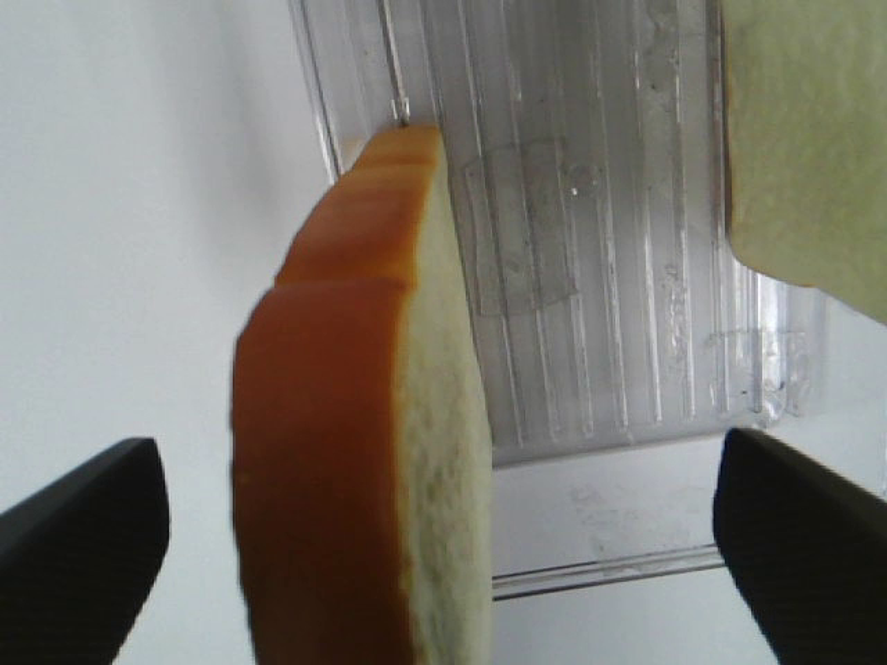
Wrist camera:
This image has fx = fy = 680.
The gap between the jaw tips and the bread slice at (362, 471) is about 4.5 centimetres.
